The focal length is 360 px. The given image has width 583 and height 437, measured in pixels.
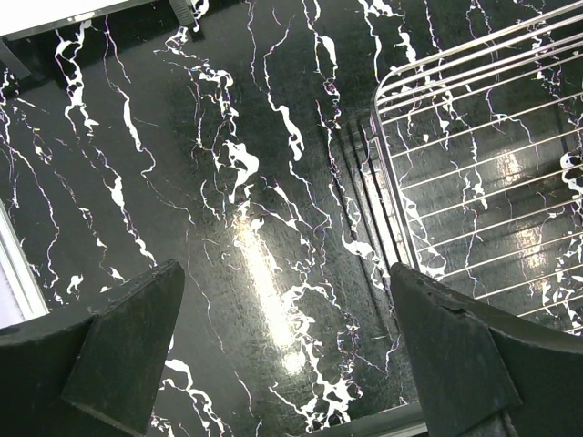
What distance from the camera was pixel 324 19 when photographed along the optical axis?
321 mm

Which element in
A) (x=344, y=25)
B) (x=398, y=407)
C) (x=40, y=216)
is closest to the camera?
(x=344, y=25)

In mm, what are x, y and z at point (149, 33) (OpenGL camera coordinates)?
(-131, 173, -322)

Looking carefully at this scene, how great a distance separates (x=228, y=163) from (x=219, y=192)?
0.029 metres

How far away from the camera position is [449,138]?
0.334m

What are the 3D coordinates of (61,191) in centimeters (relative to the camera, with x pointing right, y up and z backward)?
(-22.4, 2.9, -34.1)

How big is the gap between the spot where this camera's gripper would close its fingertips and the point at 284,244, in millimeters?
198

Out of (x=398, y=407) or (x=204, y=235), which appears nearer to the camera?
(x=204, y=235)

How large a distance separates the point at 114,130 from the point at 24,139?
88mm

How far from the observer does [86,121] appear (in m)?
0.332

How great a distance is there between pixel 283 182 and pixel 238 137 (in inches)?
2.38

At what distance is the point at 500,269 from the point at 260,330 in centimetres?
24.6

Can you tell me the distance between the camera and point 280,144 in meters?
0.335

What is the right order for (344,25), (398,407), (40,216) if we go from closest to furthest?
1. (344,25)
2. (40,216)
3. (398,407)

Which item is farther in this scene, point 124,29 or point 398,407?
point 398,407

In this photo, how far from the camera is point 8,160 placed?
0.337 metres

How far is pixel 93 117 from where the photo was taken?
0.332m

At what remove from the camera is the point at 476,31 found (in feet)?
1.054

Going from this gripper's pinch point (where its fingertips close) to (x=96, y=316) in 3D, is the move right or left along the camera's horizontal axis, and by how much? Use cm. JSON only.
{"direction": "left", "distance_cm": 4.5}

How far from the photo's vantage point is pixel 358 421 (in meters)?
0.371

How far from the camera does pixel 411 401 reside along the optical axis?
36.8 centimetres

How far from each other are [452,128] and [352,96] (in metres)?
0.099

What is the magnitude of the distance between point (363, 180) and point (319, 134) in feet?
0.200

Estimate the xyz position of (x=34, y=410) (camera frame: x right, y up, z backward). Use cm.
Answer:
(-4.7, -3.4, -6.4)

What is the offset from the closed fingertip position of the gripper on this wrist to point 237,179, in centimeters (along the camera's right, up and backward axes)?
(-5.1, 5.9, -19.0)

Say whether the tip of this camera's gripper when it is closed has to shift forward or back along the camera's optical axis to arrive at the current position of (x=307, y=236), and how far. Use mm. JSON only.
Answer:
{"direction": "forward", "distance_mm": 197}
